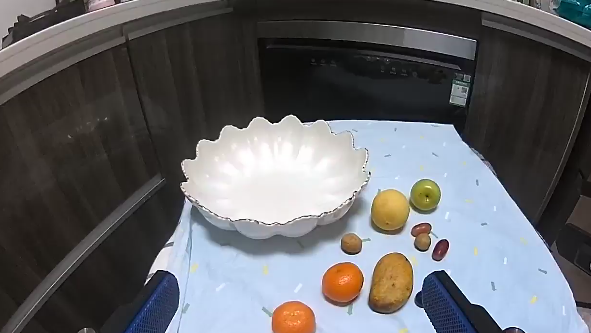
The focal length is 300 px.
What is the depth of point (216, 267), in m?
0.36
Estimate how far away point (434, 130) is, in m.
0.61
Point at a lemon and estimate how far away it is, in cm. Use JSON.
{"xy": [391, 209], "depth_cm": 38.0}
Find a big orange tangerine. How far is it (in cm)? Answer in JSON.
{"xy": [292, 319], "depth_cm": 27.1}
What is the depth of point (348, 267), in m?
0.32
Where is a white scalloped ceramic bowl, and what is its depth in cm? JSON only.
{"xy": [268, 179], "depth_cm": 50.4}
